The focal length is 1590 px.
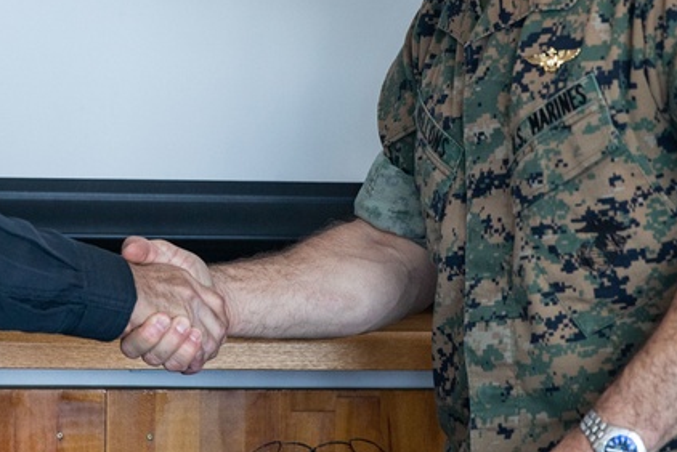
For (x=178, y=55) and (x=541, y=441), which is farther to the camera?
(x=178, y=55)

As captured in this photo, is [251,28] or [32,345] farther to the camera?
[251,28]

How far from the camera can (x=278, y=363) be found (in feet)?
6.89

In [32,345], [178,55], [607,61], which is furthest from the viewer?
[178,55]

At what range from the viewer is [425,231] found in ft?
6.78

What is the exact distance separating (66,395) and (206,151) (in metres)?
0.51

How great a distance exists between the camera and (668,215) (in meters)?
1.66

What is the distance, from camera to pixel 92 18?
243cm

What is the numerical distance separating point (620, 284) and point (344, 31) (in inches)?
36.1

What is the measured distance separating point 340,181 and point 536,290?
2.77 feet

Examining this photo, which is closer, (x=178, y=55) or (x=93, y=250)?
(x=93, y=250)

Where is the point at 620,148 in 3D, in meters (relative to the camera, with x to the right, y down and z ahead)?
(0.29, -0.08, 1.66)

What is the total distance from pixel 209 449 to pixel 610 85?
82 cm

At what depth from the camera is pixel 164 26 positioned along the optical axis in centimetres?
245

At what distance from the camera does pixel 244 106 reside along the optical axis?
8.14ft

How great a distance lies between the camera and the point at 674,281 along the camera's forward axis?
1671 mm

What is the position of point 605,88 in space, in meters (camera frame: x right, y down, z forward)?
(0.27, -0.14, 1.66)

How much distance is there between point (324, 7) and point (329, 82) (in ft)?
0.39

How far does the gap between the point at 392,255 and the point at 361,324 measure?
99 millimetres

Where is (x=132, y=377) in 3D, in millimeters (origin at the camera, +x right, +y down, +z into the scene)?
(-279, 205, 2157)

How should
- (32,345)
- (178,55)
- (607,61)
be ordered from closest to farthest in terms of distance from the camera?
(607,61)
(32,345)
(178,55)

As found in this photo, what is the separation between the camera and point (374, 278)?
2076mm

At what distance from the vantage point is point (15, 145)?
245cm
